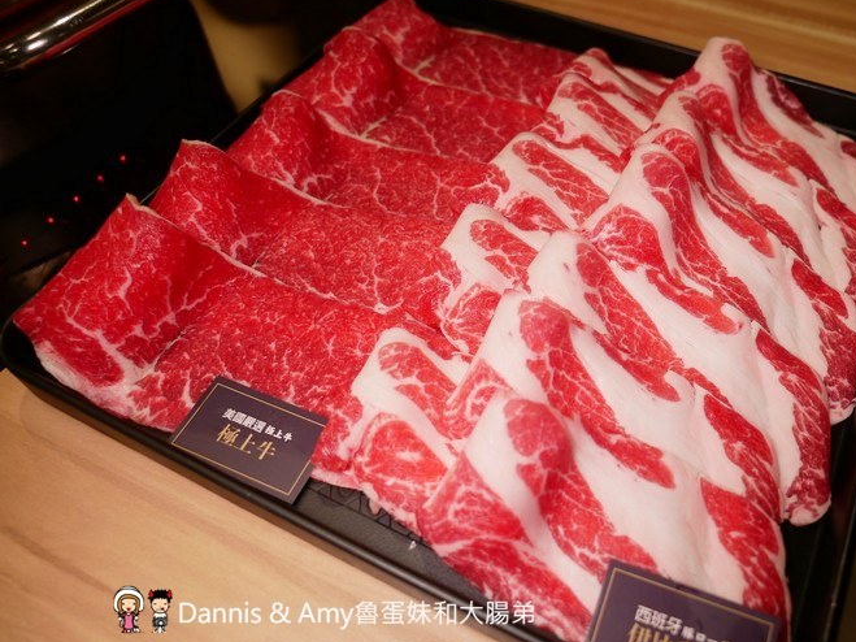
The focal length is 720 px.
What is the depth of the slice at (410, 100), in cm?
46.1
